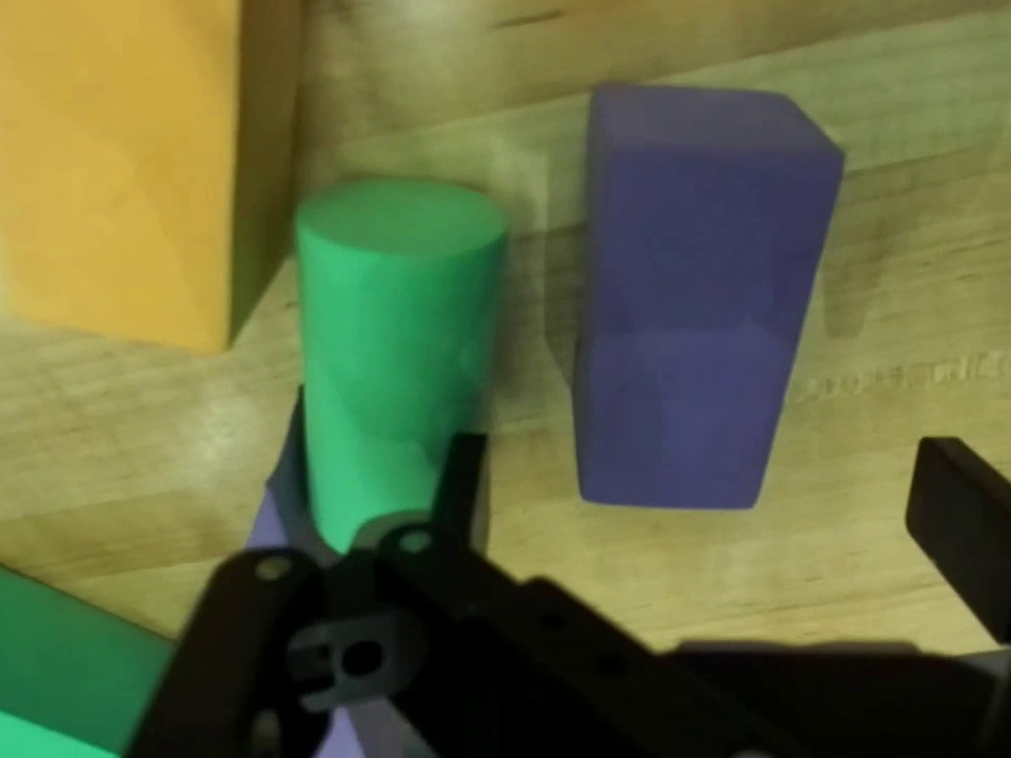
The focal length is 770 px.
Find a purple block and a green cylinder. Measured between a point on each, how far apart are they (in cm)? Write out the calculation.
Purple block: at (697, 306), depth: about 12.8 cm
Green cylinder: at (396, 347), depth: about 13.5 cm
Offset in the image plane: about 5.2 cm
Depth offset = 13.5 - 12.8 = 0.7 cm
Distance = sqrt(offset in the image plane^2 + depth offset^2) = sqrt(5.2^2 + 0.7^2) = 5.2 cm
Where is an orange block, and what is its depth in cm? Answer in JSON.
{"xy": [108, 159], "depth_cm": 11.5}
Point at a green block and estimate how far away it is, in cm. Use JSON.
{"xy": [2, 664], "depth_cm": 19.3}
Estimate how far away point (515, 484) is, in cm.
20.5
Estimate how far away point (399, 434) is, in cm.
14.5
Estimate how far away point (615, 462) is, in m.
0.147
